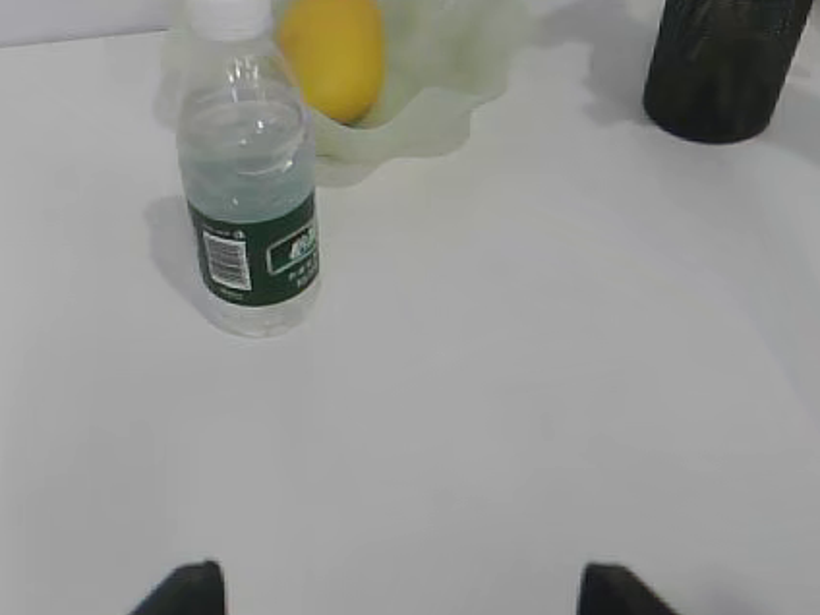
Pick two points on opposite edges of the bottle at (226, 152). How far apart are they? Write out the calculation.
True span: about 5.8 cm
Edge pixels: (179, 160), (312, 139)
Apparent span = sqrt((312 - 179)^2 + (160 - 139)^2) = 135 px
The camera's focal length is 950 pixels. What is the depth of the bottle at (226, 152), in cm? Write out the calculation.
Depth = focal length * true span / apparent span = 950 * 5.8 / 135 = 40.8 cm
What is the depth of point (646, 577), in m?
0.390
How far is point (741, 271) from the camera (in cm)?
50.4
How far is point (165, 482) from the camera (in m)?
0.421
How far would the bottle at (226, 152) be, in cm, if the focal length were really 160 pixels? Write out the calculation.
Depth = focal length * true span / apparent span = 160 * 5.8 / 135 = 6.9 cm
